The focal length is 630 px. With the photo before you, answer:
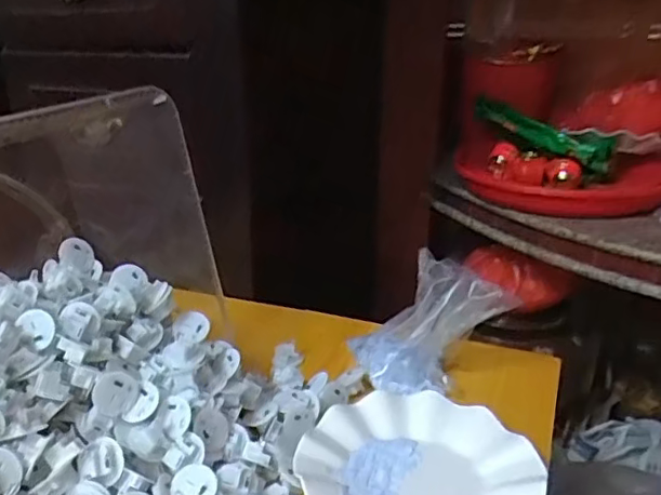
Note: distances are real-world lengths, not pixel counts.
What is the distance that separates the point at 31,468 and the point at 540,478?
0.366 metres

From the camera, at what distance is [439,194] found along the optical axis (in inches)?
45.60

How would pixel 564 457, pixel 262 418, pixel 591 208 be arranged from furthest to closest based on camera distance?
pixel 564 457, pixel 591 208, pixel 262 418

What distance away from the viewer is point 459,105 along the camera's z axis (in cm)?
104.3

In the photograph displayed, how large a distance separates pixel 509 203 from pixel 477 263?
223 millimetres

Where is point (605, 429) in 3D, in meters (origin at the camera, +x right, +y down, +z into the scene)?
(0.524, 0.348, 1.214)

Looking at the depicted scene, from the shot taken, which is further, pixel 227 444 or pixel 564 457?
pixel 564 457

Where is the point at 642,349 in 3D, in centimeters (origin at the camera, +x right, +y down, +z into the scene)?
(60.9, 20.1, 125.3)

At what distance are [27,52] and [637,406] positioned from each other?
51.46 inches

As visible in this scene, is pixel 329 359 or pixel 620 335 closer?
pixel 329 359

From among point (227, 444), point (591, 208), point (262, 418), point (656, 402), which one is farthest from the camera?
point (656, 402)

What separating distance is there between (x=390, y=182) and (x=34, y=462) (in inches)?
40.82

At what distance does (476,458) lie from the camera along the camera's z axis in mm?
521

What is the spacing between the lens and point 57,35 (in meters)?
0.868

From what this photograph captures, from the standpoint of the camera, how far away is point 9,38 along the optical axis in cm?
87.9

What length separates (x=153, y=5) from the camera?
0.781 meters

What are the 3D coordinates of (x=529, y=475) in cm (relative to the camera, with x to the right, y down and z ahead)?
(15.3, 17.6, 48.8)

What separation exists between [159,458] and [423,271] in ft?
1.110

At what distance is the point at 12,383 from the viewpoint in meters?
0.451

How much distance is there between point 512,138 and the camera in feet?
3.643

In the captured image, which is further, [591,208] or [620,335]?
[620,335]

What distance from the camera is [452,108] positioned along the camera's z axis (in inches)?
41.35

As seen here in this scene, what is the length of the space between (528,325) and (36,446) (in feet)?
3.029
